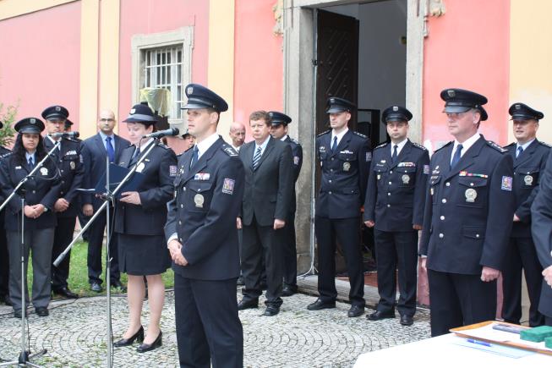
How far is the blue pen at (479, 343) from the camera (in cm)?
264.8
